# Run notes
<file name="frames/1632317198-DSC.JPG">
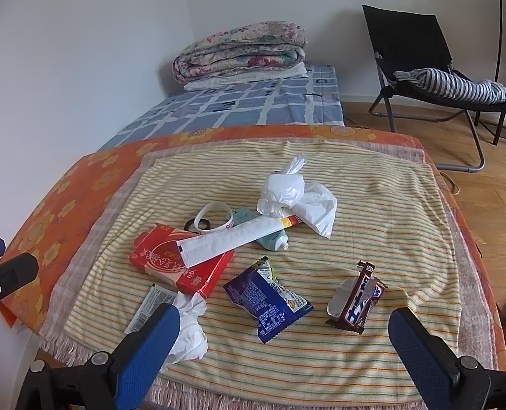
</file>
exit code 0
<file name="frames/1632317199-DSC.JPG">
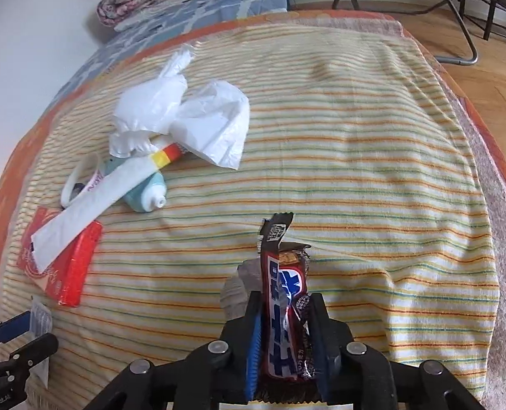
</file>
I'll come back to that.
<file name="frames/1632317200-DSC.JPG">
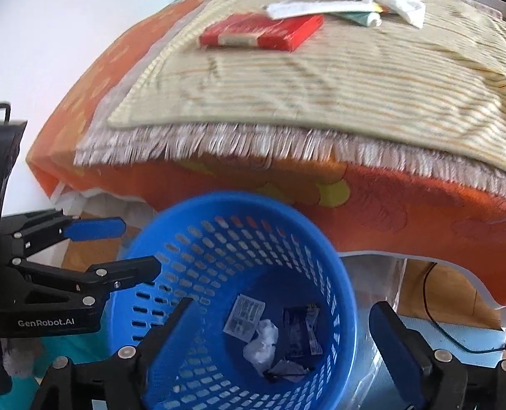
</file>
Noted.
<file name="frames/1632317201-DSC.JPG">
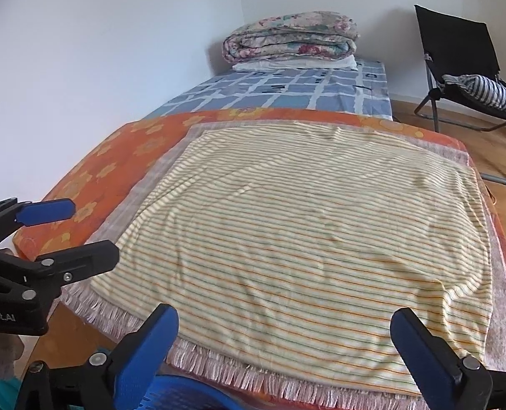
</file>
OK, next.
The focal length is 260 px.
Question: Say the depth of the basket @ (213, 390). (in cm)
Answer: Close to 24.0 cm.

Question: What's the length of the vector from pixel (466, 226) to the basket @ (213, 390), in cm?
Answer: Looks like 41.2 cm.

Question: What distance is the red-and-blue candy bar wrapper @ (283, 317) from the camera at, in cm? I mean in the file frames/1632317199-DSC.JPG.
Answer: I'd say 9.8 cm.

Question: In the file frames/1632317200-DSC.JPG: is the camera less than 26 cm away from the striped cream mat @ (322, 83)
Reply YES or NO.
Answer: YES

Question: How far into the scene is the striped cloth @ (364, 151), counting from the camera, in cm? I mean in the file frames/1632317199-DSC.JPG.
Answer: The camera is 17.2 cm from the striped cloth @ (364, 151).

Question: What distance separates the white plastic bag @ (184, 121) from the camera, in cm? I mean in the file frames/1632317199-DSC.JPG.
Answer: Maybe 18.8 cm.

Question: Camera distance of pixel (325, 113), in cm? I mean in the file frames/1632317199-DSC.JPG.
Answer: Pixel (325, 113) sits about 19.7 cm away.

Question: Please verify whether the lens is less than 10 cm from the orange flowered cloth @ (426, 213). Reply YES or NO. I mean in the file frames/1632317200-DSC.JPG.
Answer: NO

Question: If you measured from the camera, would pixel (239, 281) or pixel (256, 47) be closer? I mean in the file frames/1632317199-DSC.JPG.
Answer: pixel (239, 281)

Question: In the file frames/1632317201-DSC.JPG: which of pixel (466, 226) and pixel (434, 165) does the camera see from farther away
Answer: Pixel (434, 165) is more distant.

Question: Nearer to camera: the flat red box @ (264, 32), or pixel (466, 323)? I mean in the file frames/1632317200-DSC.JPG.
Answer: The flat red box @ (264, 32) sits closer.

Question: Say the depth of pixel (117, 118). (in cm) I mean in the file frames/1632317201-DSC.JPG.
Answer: It's roughly 93.8 cm from the lens.

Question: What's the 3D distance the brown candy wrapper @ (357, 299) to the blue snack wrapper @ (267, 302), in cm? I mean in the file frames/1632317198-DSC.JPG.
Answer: Somewhere around 9.4 cm.

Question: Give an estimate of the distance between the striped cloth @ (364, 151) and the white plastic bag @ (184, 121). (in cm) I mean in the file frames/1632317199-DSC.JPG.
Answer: I'd say 13.6 cm.

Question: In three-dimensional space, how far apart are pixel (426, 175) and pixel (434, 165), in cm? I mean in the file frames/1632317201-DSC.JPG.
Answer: 5.4 cm or so.

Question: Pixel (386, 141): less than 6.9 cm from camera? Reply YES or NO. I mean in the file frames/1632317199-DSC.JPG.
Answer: NO

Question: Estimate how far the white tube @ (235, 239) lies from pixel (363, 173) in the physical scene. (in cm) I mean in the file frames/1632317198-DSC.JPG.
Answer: The distance is about 26.4 cm.

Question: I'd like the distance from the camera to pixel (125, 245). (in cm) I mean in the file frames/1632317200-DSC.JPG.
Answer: About 62.6 cm.

